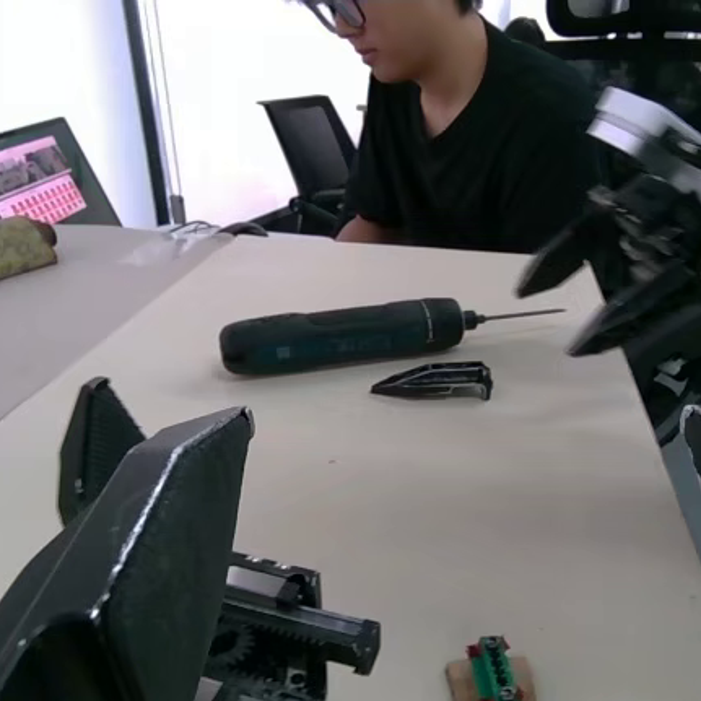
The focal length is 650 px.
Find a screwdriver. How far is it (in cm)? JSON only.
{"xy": [280, 342], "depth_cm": 42.7}
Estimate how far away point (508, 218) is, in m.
0.868
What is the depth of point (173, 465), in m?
0.073
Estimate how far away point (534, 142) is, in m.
0.842
